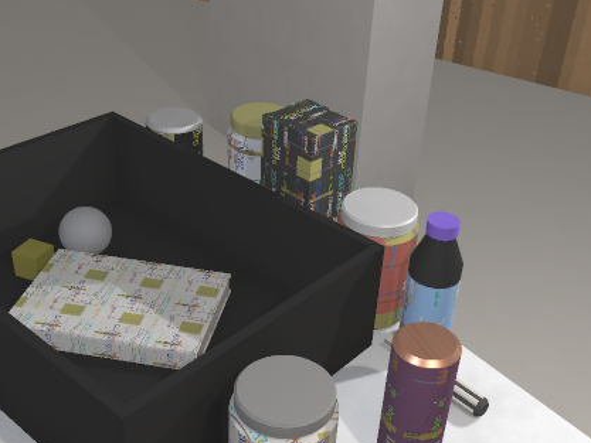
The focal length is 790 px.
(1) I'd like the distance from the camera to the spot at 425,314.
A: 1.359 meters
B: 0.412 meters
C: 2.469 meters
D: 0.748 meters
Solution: D
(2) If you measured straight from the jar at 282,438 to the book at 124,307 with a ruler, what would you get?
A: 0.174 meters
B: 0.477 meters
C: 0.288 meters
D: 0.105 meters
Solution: C
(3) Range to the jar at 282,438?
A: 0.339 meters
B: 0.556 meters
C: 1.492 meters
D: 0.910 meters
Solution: B
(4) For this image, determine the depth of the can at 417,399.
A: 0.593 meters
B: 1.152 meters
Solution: A
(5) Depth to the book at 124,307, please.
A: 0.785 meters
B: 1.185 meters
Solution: A
